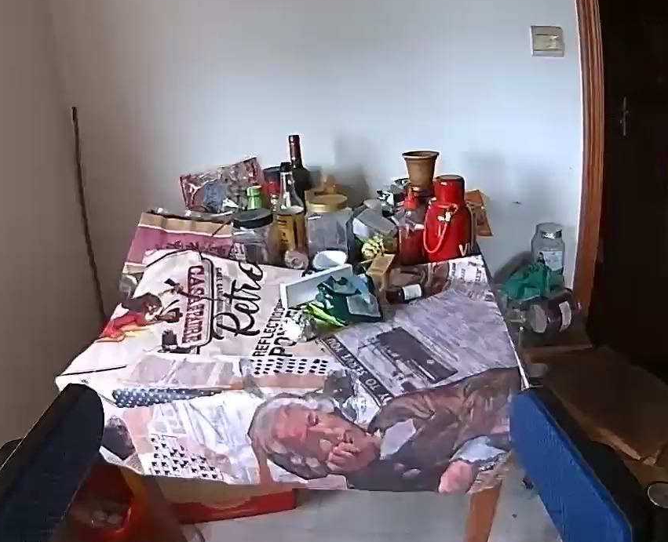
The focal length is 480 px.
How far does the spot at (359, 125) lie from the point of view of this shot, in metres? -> 1.202 m
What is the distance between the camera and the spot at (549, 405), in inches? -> 3.9 in
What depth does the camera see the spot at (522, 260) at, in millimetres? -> 1297 mm
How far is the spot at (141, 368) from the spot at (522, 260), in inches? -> 40.6 in
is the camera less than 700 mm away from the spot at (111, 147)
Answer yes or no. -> no
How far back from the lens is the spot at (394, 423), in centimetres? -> 63.9 cm
